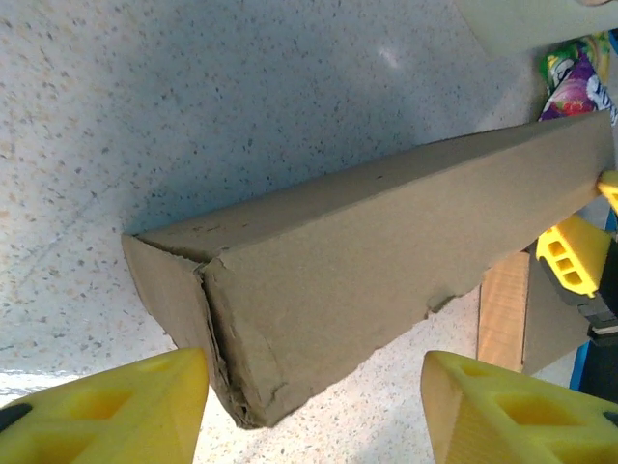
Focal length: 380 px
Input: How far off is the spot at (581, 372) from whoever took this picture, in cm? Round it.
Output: Roughly 71 cm.
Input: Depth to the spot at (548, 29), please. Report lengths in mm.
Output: The camera is 361 mm from the spot at (548, 29).
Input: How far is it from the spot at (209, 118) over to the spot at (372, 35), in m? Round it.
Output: approx 0.17 m
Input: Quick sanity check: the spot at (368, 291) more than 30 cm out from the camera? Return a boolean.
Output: false
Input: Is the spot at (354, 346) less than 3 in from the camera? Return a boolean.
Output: false
